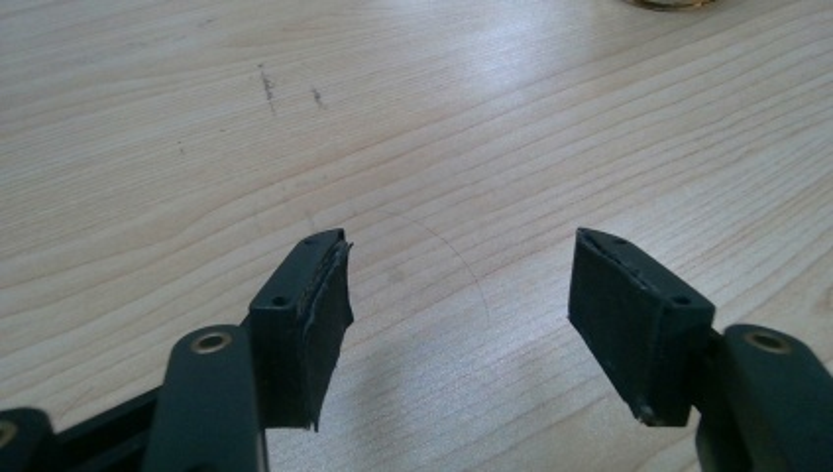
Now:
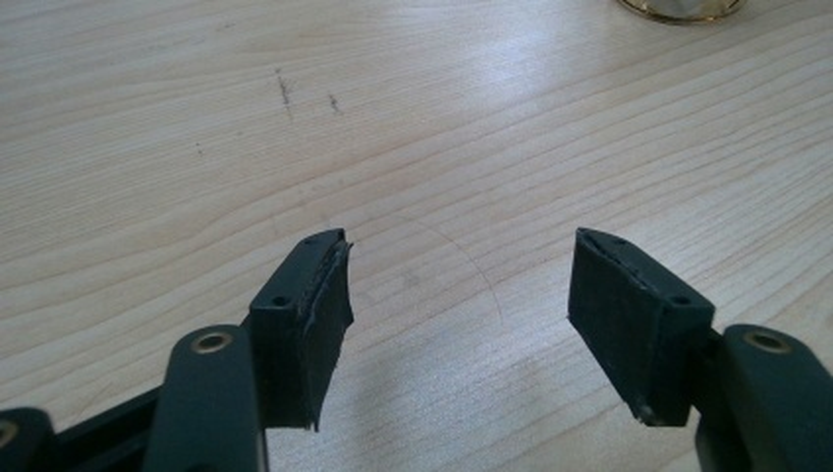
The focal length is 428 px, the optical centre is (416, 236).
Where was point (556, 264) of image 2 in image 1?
[543, 256]
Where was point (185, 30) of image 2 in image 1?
[166, 26]
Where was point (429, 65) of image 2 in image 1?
[414, 57]
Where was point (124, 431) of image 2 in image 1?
on the gripper
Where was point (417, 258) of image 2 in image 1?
[402, 253]
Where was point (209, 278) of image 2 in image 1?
[192, 278]
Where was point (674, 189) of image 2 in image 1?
[662, 178]
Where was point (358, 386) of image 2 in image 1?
[343, 384]
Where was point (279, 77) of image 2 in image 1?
[263, 72]
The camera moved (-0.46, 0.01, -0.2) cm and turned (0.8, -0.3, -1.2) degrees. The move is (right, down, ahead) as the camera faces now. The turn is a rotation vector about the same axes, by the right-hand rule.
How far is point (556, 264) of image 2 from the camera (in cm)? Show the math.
In image 1: (543, 256)
Lens distortion: small
Corrected for the turn = (543, 256) rotated by (-0.8, 0.3, 1.2) degrees = (545, 265)
Disparity in x = 545 - 556 = -11 px
Pixels from centre = 545 - 416 = 129 px
Depth = (focal length * move right - pixels from centre * move ahead) / disparity = (428 * (-0.46) - 129 * (-0.2)) / (-11) = (-196.88 - (-25.8)) / (-11) = -171.08 / (-11) = 15.6 cm
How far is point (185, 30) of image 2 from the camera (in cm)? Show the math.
In image 1: (166, 26)
Lens distortion: small
Corrected for the turn = (166, 26) rotated by (-0.8, 0.3, 1.2) degrees = (175, 29)
Disparity in x = 175 - 185 = -10 px
Pixels from centre = 175 - 416 = -241 px
Depth = (focal length * move right - pixels from centre * move ahead) / disparity = (428 * (-0.46) - (-241) * (-0.2)) / (-10) = (-196.88 - 48.2) / (-10) = -245.08 / (-10) = 24.5 cm
